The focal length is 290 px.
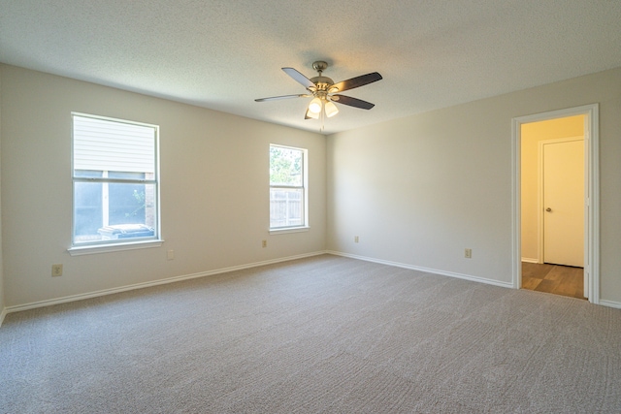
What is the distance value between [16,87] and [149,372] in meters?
3.15

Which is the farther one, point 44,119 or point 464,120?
point 464,120

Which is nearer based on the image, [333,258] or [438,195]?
[438,195]

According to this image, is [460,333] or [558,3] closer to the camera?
[558,3]

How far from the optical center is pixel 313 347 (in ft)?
7.34

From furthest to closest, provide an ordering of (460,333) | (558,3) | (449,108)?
(449,108) → (460,333) → (558,3)

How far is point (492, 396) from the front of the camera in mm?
1683

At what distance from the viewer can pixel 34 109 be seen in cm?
303

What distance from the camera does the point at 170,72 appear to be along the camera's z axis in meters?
3.05

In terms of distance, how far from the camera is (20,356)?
211 centimetres

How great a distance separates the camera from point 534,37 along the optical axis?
239cm

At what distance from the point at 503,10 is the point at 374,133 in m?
3.15

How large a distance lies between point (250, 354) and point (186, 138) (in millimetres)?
3144

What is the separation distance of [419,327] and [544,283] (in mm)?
2594

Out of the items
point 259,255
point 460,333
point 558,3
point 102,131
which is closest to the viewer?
point 558,3

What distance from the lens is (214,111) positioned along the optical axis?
4.40 m

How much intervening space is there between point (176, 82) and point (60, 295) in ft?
8.83

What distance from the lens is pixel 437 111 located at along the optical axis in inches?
171

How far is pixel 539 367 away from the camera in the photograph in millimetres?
1952

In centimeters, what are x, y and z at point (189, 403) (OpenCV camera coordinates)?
(-67, 110, 162)

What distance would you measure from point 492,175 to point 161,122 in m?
4.46

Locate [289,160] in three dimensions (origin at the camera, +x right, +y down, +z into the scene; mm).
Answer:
(-400, -893, 5574)

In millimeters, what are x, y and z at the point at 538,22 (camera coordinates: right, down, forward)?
(1717, -1391, 2193)
